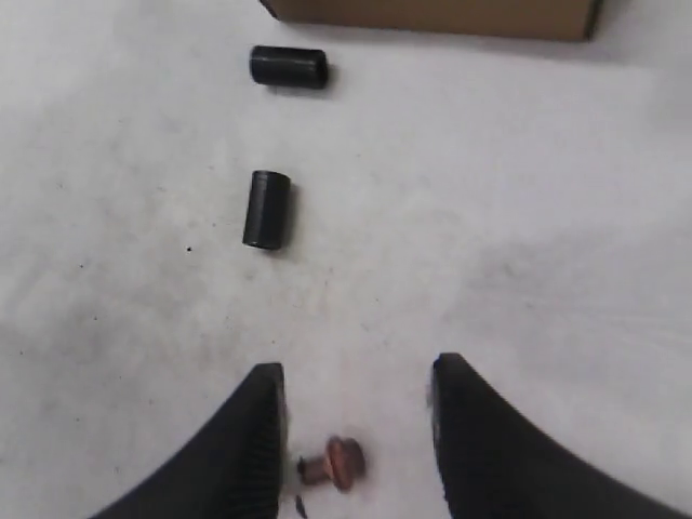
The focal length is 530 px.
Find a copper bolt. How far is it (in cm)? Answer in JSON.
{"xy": [342, 464], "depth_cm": 19.1}
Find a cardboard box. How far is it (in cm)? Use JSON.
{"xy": [522, 18], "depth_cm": 20.1}
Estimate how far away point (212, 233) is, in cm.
23.2
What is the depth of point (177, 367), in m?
0.23
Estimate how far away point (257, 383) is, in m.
0.10
